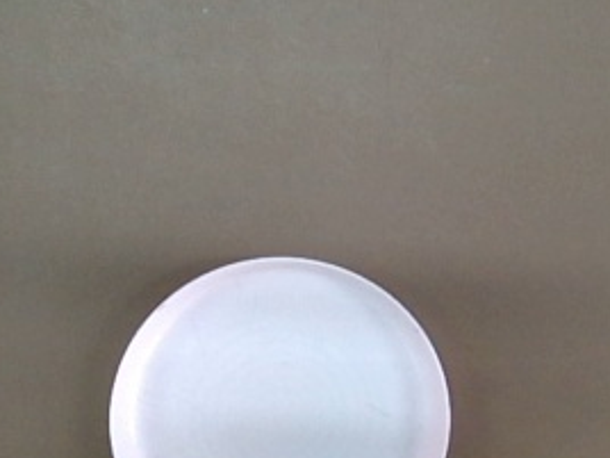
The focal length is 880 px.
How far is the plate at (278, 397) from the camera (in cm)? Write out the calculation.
True size ≈ 18.7 cm
Edges: (110, 420), (449, 420)
Size in pixels = 449 - 110 = 339 px
Distance from the camera = focal length · true size / size in pixels = 880 · 18.7 / 339 = 48.5 cm
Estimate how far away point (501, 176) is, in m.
0.479
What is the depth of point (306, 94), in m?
0.463
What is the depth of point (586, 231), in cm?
48.9
